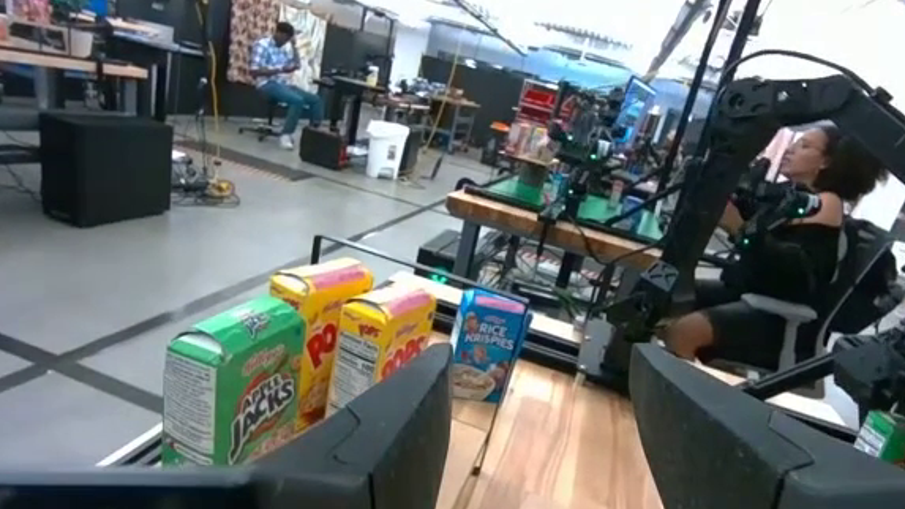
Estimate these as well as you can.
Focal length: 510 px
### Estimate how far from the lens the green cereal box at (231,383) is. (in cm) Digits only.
28.8

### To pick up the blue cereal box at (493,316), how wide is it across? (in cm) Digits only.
7.7

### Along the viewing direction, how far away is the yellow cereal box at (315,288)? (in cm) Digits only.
38.0

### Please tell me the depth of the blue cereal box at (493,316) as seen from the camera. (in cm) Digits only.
56.7

